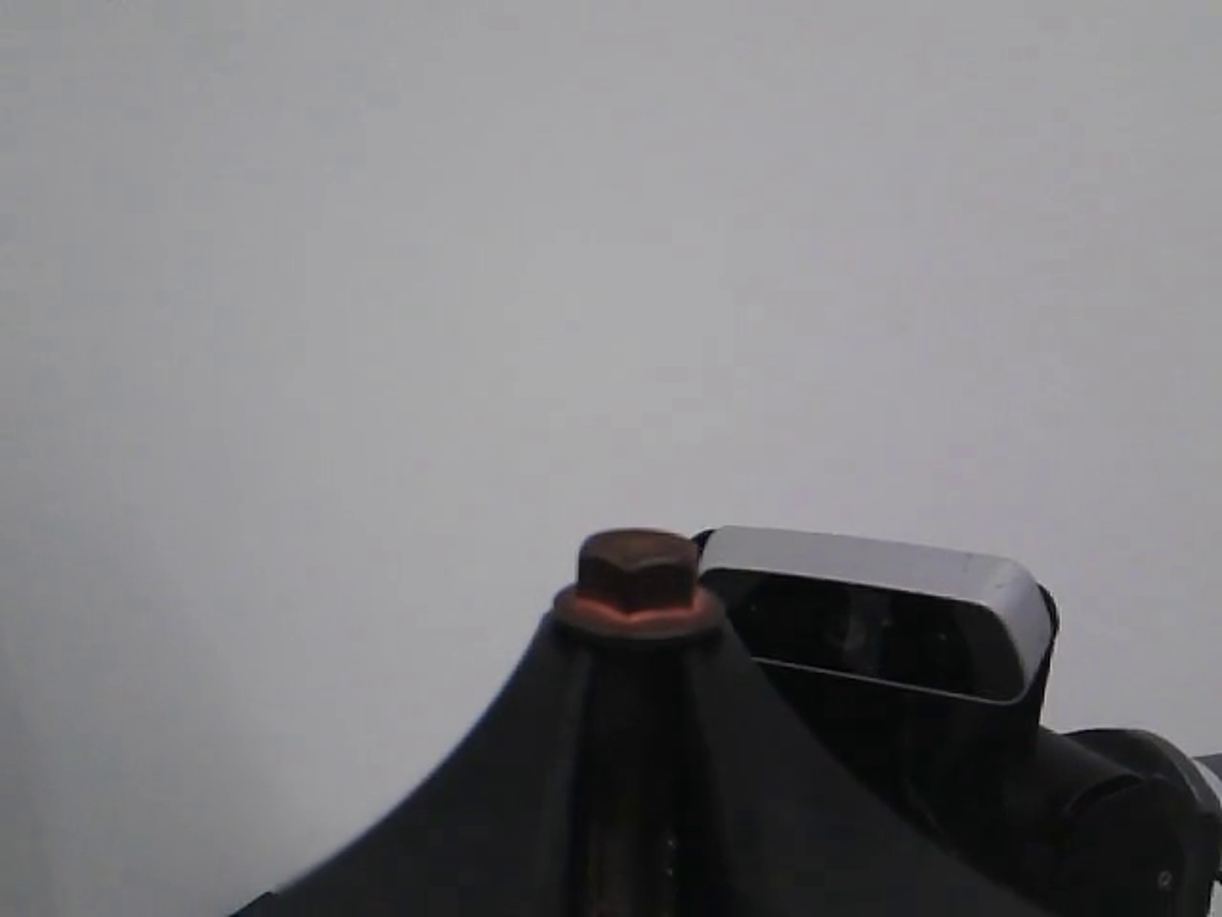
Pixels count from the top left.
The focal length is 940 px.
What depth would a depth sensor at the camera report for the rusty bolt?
The depth is 10.6cm.
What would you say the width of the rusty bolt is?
My estimate is 1.4cm.
